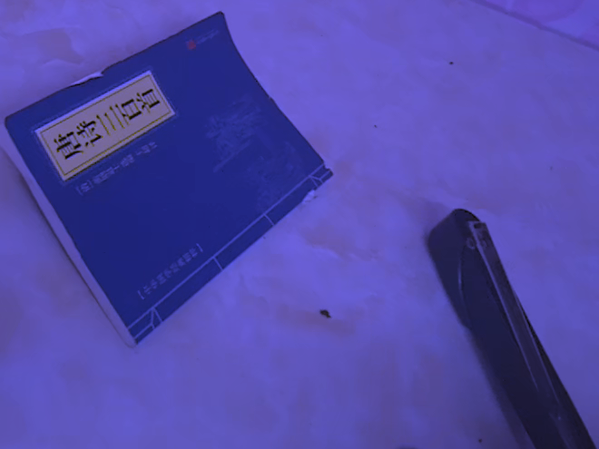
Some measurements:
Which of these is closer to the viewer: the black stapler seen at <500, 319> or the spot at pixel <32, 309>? the spot at pixel <32, 309>
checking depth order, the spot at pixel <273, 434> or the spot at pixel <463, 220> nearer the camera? the spot at pixel <273, 434>
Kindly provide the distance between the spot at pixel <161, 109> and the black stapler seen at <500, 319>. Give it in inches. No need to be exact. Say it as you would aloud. nine inches
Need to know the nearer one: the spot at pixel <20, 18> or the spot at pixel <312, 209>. the spot at pixel <20, 18>
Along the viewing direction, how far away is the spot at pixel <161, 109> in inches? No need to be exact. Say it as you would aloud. fourteen inches
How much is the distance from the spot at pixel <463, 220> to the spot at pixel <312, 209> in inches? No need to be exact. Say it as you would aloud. four inches
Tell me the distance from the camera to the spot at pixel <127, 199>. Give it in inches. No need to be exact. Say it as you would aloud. thirteen inches
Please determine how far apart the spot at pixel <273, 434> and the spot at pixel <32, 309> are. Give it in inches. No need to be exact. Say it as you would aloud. five inches
